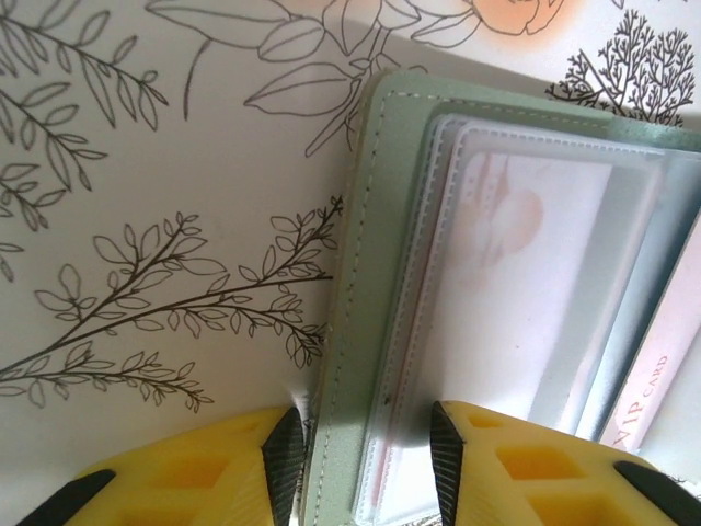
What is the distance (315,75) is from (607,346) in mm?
99

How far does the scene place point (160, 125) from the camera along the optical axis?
0.063 metres

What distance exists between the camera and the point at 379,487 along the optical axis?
0.342 feet

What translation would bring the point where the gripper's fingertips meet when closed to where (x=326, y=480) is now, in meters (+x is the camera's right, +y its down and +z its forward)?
(-0.008, 0.016, 0.005)

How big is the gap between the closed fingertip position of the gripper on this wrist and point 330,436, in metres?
0.008

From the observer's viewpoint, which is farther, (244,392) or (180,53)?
(244,392)

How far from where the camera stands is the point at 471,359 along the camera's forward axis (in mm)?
96

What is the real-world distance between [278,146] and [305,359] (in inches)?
1.69

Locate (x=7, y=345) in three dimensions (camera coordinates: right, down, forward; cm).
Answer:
(-5.4, 1.3, 6.6)

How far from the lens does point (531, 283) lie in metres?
0.094

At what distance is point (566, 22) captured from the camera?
0.083 m

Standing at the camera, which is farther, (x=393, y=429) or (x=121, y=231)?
(x=393, y=429)

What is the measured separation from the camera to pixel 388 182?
0.077 metres

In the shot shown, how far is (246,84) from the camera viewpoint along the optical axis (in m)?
0.066

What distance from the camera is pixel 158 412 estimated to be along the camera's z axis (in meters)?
0.080

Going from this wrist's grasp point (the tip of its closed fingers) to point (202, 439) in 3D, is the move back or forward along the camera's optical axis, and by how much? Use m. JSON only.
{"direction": "back", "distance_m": 0.021}

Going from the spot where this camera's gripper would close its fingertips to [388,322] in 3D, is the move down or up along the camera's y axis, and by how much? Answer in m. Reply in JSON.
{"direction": "up", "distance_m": 0.022}

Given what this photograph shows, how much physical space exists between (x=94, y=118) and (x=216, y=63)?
0.019m

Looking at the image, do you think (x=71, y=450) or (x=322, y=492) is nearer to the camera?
(x=71, y=450)

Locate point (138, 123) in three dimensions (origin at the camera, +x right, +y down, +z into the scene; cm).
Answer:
(-3.2, -2.1, 6.2)

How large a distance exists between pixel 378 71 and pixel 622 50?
0.190ft

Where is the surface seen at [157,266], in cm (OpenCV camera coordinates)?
(-3.3, 0.1, 7.0)

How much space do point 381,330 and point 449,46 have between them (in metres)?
0.055

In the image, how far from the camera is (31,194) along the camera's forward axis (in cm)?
6.0

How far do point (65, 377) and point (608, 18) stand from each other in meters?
0.123
